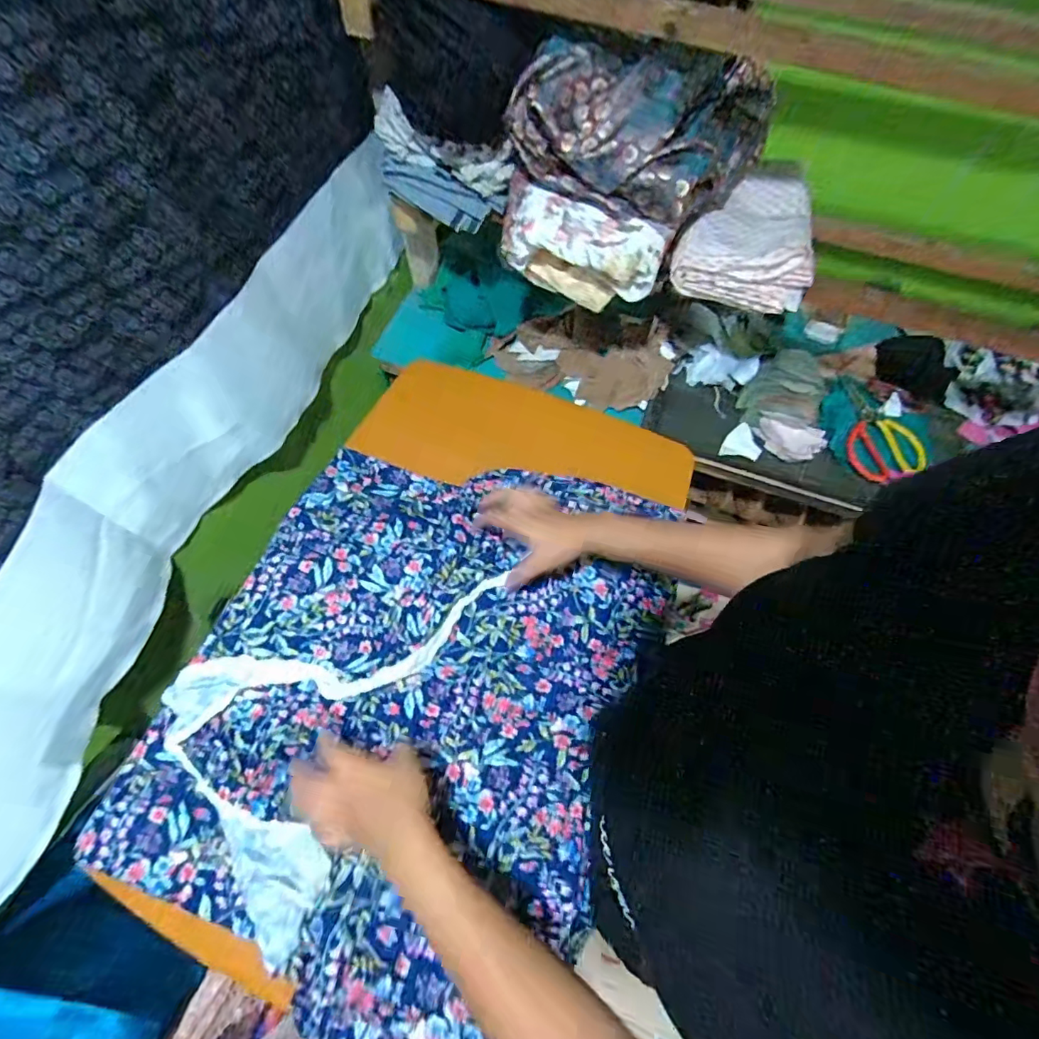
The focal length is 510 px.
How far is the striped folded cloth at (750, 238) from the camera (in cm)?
69.8
